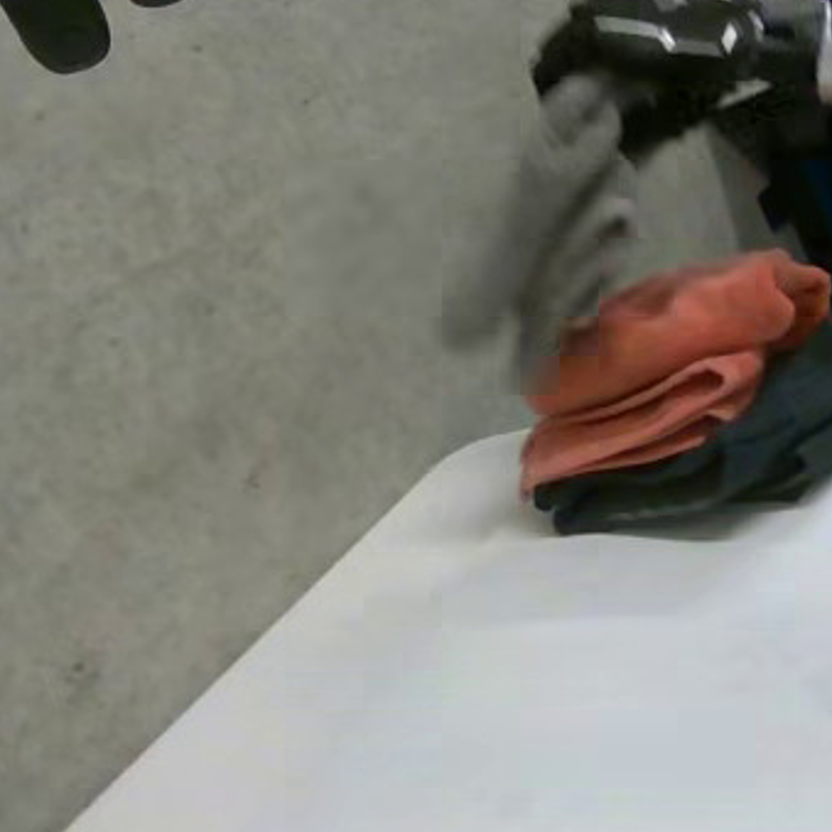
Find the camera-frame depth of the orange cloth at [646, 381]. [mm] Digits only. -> 609
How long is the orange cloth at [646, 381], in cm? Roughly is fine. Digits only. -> 21
